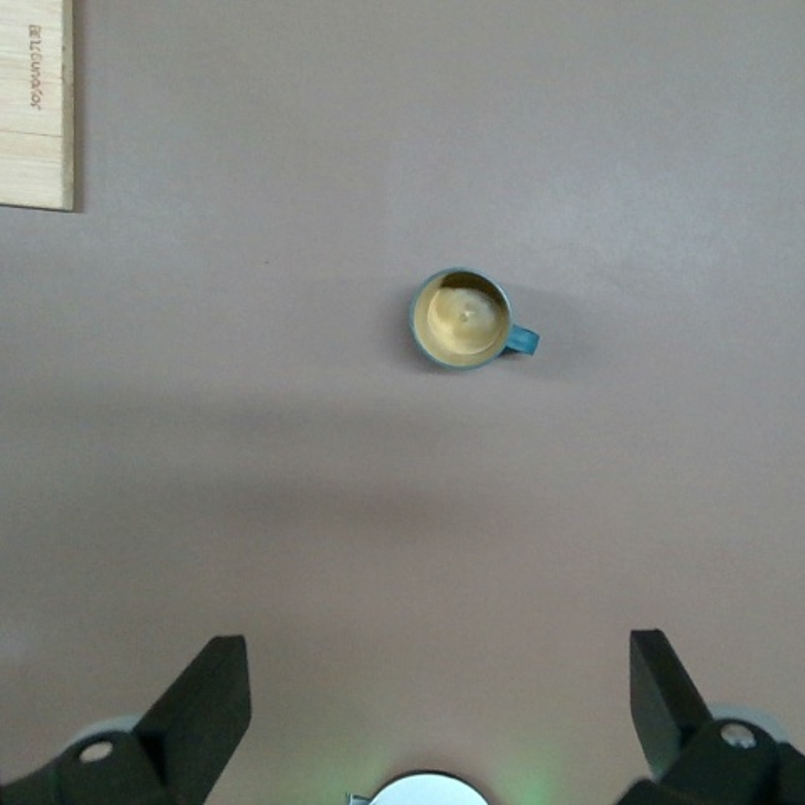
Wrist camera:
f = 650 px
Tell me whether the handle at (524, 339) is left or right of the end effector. right
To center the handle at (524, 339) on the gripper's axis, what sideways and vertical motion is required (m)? right by 0.049 m, then up by 0.069 m
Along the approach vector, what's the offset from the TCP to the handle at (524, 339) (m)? approx. 0.428 m
